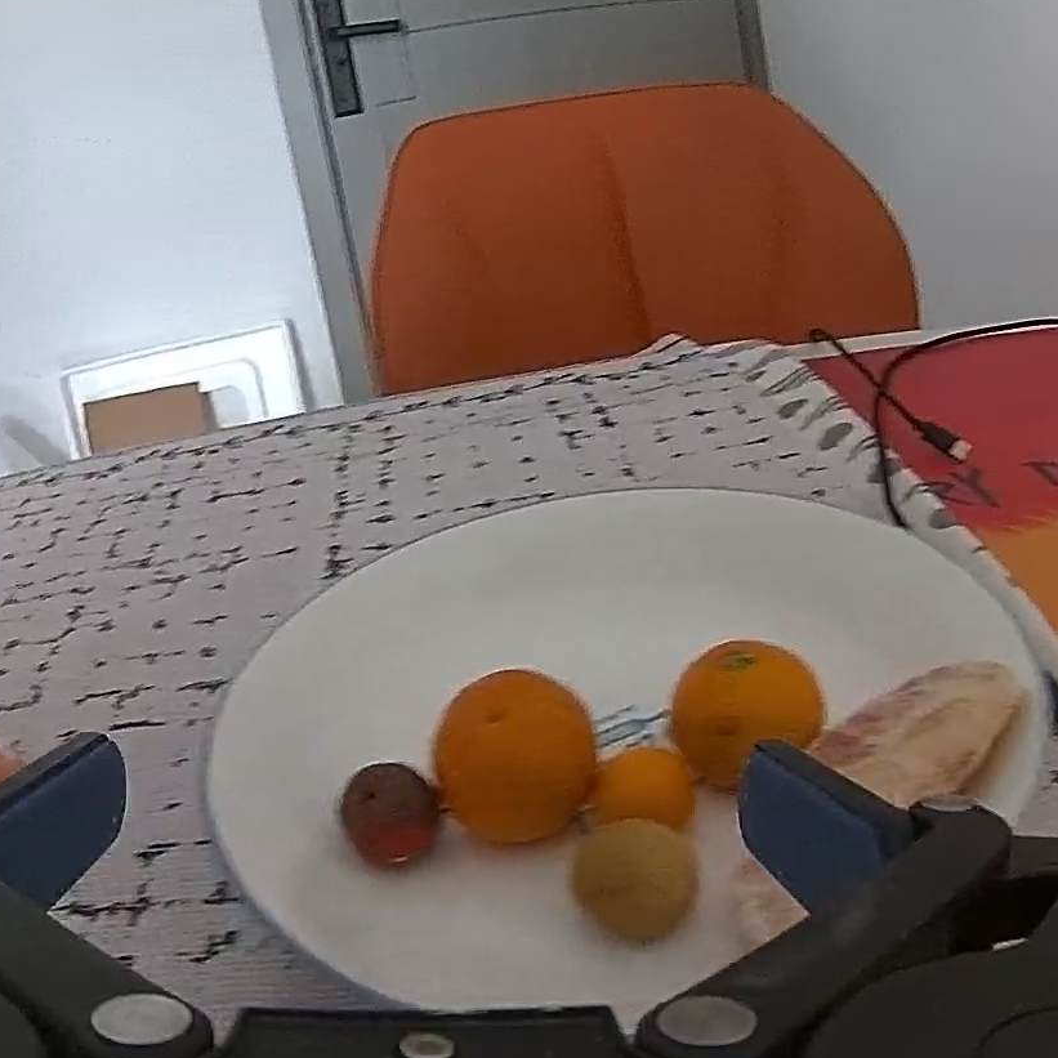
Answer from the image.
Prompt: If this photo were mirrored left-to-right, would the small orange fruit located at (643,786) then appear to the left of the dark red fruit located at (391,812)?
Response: Yes.

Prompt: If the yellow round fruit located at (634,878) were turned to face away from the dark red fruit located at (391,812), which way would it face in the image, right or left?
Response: Right.

